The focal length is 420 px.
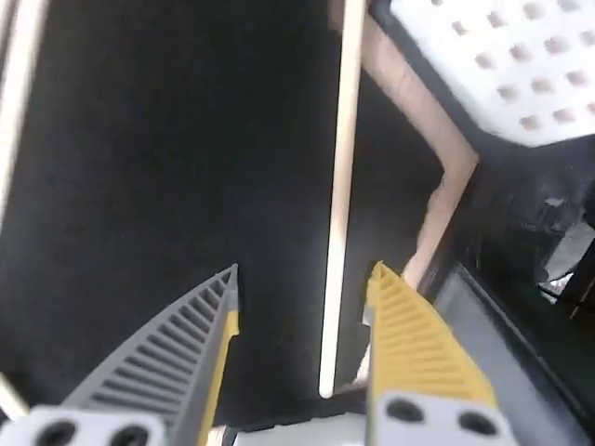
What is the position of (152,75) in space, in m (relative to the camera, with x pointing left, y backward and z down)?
(0.043, -0.137, -0.046)

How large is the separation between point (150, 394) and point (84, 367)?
0.372 feet

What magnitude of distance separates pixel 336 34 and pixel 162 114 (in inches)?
2.43

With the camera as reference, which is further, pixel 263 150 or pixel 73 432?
pixel 263 150

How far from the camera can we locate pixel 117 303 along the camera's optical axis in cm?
16.5

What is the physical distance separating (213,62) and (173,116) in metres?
0.02

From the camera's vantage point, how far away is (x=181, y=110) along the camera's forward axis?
0.14 m

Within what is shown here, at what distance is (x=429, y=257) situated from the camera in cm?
15.5

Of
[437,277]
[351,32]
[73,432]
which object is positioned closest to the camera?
[73,432]

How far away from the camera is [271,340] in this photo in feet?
0.55

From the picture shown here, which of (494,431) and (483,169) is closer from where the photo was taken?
(494,431)

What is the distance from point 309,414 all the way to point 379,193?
10.1 cm

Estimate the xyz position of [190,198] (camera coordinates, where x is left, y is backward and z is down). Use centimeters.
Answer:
(3.5, -15.0, -0.7)

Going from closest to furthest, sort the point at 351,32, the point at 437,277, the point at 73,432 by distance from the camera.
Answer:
the point at 73,432
the point at 351,32
the point at 437,277

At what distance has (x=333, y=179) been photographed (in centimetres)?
14.7

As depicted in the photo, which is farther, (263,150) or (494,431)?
(263,150)

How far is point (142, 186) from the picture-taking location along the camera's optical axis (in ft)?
0.49

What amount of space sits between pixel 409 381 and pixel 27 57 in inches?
5.72

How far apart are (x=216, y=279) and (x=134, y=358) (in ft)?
0.12

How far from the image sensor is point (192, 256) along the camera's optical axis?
15.8cm

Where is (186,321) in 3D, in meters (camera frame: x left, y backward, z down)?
(0.024, -0.102, 0.025)

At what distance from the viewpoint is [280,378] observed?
0.17m

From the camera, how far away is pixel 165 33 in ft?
0.44
